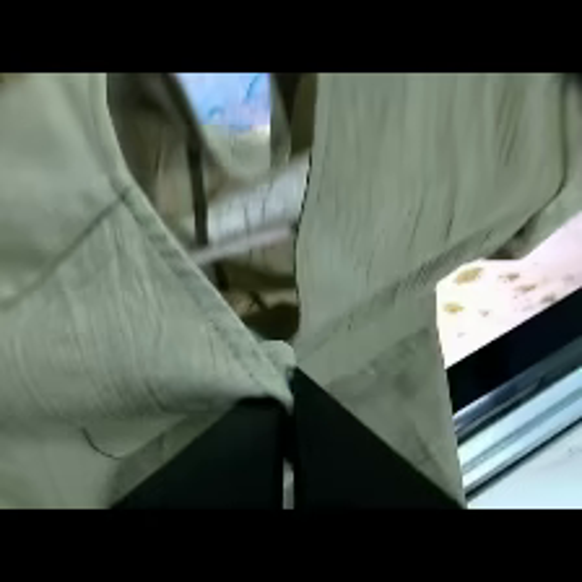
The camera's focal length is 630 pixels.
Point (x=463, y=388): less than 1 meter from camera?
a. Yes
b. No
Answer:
a. Yes
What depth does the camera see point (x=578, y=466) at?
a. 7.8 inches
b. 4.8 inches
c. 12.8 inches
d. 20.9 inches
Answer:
d. 20.9 inches
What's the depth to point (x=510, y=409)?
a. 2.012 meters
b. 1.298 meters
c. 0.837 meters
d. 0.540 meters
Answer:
d. 0.540 meters
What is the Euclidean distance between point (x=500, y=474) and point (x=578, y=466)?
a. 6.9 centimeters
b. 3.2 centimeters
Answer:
a. 6.9 centimeters
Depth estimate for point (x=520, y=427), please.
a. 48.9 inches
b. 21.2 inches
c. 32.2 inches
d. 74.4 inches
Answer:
b. 21.2 inches
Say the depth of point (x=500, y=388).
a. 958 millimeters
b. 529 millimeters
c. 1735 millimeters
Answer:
b. 529 millimeters
